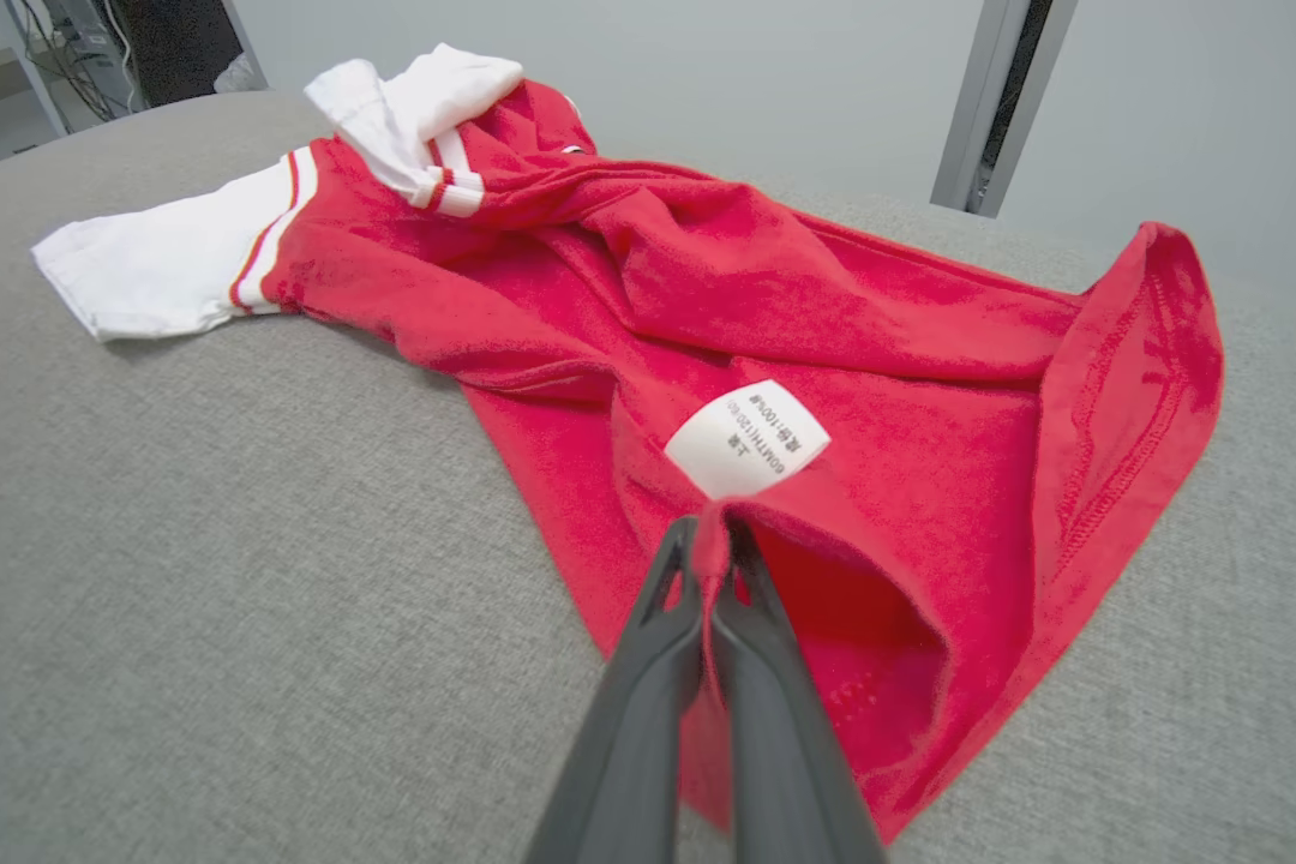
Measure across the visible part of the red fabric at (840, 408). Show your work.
Actual size ≈ 23.4 cm
Edge pixels: (471, 165), (1108, 585)
Size in the image = sqrt((1108 - 471)^2 + (585 - 165)^2) = 763 px
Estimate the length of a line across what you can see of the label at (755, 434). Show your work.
Actual size ≈ 2.9 cm
Edge pixels: (697, 486), (796, 399)
Size in the image = sqrt((796 - 697)^2 + (486 - 399)^2) = 132 px
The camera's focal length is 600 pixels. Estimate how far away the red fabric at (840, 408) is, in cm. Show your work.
Depth = focal length * actual size / size in the image = 600 * 23.4 / 763 = 18.4 cm
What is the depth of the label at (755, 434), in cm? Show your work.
Depth = focal length * actual size / size in the image = 600 * 2.9 / 132 = 13.2 cm
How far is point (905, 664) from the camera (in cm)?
12.4
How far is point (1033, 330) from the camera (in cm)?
20.0
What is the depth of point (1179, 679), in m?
0.130
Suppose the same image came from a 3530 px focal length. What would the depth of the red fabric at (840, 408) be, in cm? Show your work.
Depth = focal length * actual size / size in the image = 3530 * 23.4 / 763 = 108.3 cm
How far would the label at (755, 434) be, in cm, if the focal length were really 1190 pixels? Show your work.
Depth = focal length * actual size / size in the image = 1190 * 2.9 / 132 = 26.1 cm
